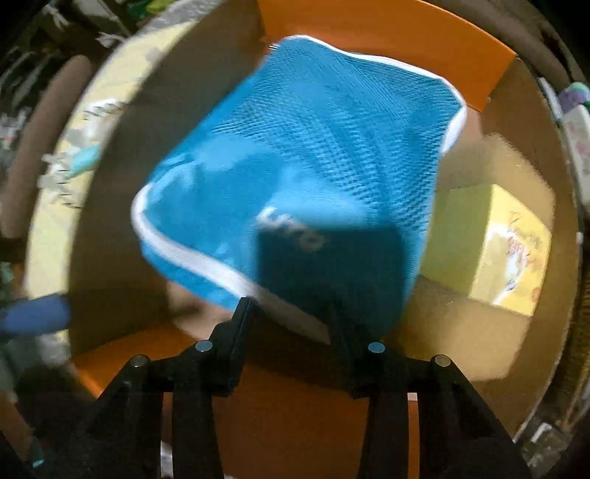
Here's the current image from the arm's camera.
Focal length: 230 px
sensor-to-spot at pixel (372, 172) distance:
5 in.
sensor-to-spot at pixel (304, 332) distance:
5 in.
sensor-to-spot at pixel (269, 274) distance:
5 in.
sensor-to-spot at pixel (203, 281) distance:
5 in.
